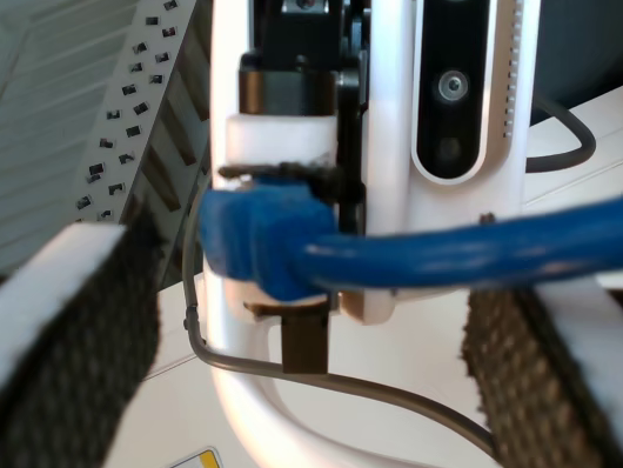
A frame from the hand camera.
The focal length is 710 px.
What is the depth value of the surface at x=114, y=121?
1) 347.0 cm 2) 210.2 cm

1)

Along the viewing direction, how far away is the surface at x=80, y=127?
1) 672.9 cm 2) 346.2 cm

2)

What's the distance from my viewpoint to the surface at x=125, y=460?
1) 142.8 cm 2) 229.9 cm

1)

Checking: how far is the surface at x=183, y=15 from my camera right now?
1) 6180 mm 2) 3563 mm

2)

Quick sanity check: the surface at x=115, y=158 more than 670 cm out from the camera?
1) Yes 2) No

2)

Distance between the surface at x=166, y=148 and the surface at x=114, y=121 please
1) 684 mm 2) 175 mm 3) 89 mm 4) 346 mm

4)

